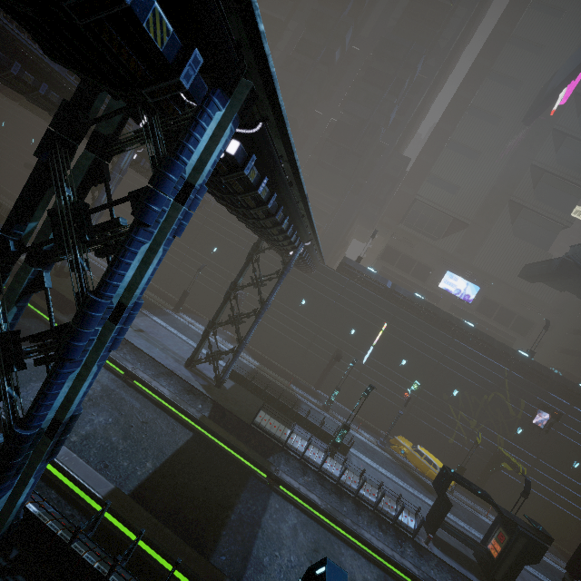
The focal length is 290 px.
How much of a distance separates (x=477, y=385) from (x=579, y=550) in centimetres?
1406

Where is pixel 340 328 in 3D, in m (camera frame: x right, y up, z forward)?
(5.45, -4.08, 31.44)

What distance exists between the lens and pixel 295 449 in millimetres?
17312

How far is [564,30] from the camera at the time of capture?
4316cm

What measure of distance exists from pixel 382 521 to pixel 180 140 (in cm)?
2018

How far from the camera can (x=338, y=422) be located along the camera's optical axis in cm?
2561

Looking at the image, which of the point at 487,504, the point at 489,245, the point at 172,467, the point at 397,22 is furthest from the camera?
the point at 397,22

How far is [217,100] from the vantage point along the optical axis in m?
5.51

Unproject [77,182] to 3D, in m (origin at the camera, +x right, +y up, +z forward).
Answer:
(-4.90, 2.48, 6.68)

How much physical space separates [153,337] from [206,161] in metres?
18.5

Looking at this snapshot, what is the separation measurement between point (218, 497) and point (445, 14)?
67.0 metres

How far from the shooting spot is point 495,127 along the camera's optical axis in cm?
4400

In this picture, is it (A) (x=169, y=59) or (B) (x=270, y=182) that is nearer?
(A) (x=169, y=59)

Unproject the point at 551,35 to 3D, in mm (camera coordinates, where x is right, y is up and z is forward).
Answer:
(38970, 38021, 43375)

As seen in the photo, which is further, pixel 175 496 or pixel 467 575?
pixel 467 575

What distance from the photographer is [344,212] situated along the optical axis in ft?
153

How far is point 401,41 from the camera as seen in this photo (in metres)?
43.4

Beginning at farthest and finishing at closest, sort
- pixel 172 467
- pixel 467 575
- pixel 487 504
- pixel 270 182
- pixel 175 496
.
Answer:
1. pixel 487 504
2. pixel 467 575
3. pixel 172 467
4. pixel 175 496
5. pixel 270 182

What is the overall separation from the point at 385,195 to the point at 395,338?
2837 cm

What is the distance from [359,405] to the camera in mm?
30766

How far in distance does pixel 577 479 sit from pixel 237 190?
131 ft

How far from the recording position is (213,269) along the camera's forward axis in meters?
33.8

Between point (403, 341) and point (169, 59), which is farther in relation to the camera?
point (403, 341)
